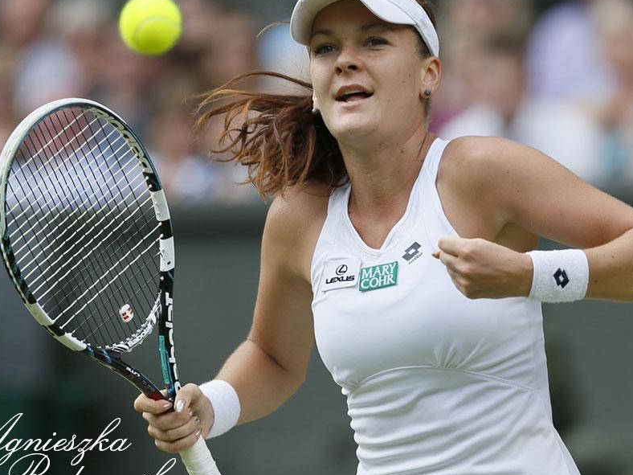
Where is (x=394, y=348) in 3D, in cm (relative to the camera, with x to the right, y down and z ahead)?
(17, 24, 588)

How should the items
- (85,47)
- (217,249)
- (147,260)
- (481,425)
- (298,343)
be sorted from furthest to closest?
(85,47) > (217,249) > (147,260) > (298,343) > (481,425)

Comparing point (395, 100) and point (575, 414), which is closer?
point (395, 100)

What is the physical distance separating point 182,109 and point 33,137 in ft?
7.85

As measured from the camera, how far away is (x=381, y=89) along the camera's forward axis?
20.4 ft

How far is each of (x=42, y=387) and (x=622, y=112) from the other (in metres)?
3.05

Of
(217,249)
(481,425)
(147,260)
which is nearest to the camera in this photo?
(481,425)

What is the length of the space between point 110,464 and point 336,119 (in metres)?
6.04

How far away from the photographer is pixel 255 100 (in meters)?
6.94

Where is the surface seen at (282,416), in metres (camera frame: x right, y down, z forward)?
(-0.15, 0.80, 11.98)

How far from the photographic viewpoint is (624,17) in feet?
43.9

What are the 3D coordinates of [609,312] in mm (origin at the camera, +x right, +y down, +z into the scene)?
(1250, 319, 11443)

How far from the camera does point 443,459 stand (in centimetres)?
585

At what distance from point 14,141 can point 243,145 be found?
3.25 feet

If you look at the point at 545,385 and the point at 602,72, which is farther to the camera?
the point at 602,72

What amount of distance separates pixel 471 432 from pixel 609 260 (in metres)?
0.51

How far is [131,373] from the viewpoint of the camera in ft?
21.3

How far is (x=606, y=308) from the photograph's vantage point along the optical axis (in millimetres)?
11404

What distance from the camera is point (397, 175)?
6.37m

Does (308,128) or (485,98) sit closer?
(308,128)

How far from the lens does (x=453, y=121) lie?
13.4 metres

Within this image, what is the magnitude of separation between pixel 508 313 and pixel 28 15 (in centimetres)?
1035

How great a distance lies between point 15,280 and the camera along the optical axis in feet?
20.6
